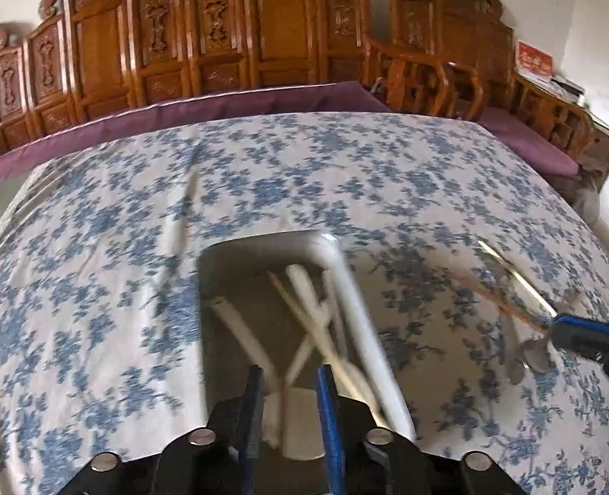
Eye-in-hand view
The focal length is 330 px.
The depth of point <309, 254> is 0.302 m.
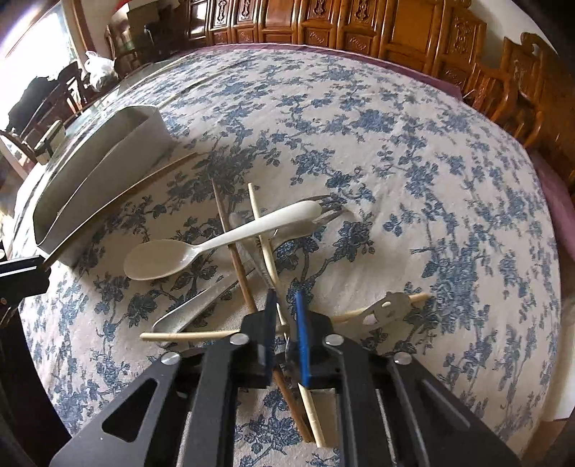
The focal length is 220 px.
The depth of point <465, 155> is 0.208 m.
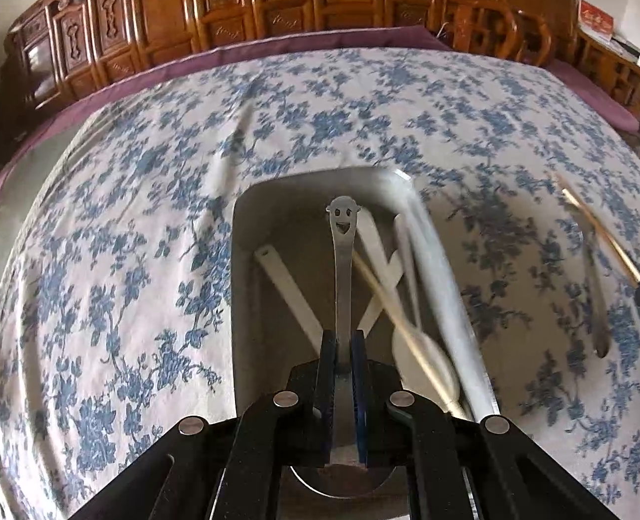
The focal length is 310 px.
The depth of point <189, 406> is 0.179 m.
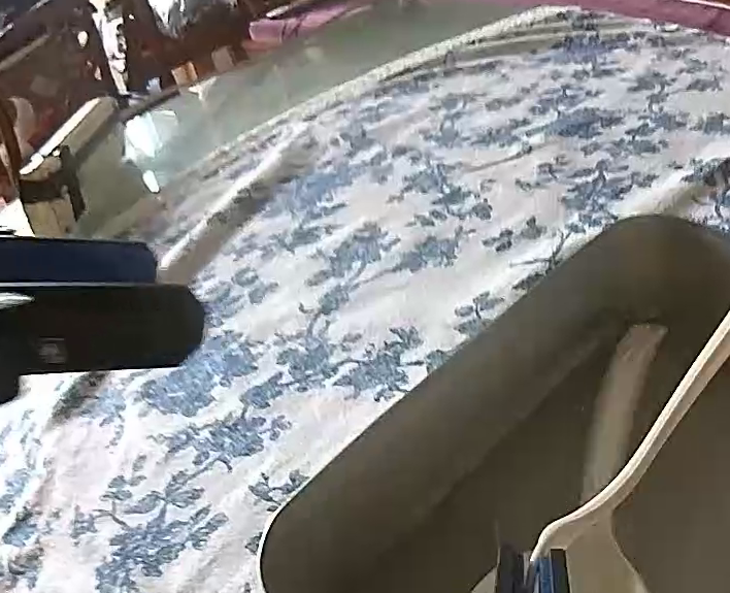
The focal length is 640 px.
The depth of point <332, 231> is 0.396 m.
